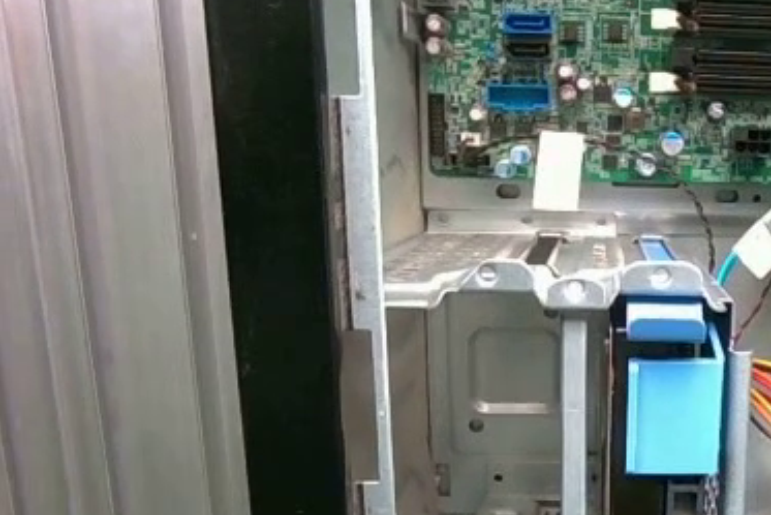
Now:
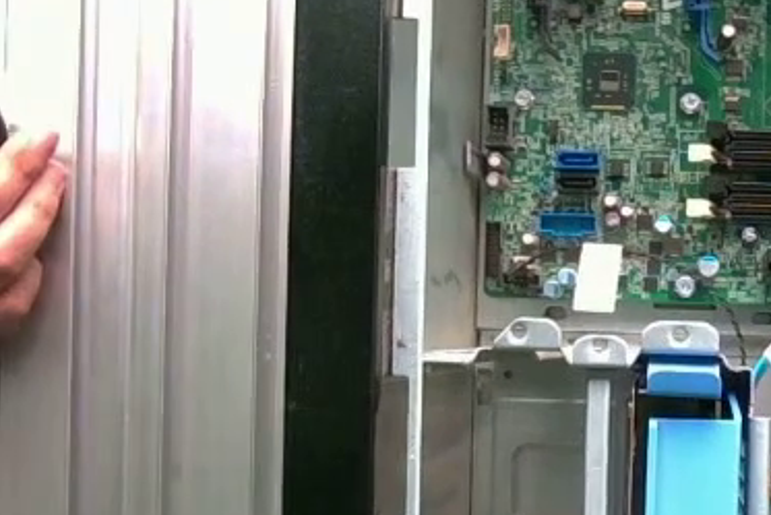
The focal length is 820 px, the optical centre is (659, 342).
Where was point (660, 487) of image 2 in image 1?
[641, 429]
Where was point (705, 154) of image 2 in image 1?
[670, 20]
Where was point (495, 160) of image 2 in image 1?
[434, 23]
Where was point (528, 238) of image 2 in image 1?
[475, 114]
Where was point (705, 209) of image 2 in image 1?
[670, 84]
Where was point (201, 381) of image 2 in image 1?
[123, 266]
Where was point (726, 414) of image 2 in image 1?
[708, 352]
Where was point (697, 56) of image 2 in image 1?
out of view
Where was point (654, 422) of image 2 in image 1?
[634, 365]
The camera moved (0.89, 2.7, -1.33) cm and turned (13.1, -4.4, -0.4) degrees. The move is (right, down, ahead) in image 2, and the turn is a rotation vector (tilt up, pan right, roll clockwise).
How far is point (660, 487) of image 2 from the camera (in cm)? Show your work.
In image 1: (641, 429)
Lens distortion: small
Corrected for the turn = (641, 429) rotated by (-13.1, 4.4, 0.4) degrees = (704, 627)
Parallax in y = 627 − 487 = 140 px
Pixels from centre = 627 − 342 = 285 px
Depth = (focal length × move down − pixels from centre × move ahead) / parallax = (820 × 2.7 − 285 × (-1.33)) / 140 = (2214 − (-379.05)) / 140 = 2593.05 / 140 = 18.5 cm
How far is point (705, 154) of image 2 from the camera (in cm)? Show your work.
In image 1: (670, 20)
Lens distortion: small
Corrected for the turn = (670, 20) rotated by (-13.1, 4.4, 0.4) degrees = (732, 221)
Parallax in y = 221 − 154 = 67 px
Pixels from centre = 221 − 342 = -121 px
Depth = (focal length × move down − pixels from centre × move ahead) / parallax = (820 × 2.7 − (-121) × (-1.33)) / 67 = (2214 − 160.93) / 67 = 2053.07 / 67 = 30.6 cm
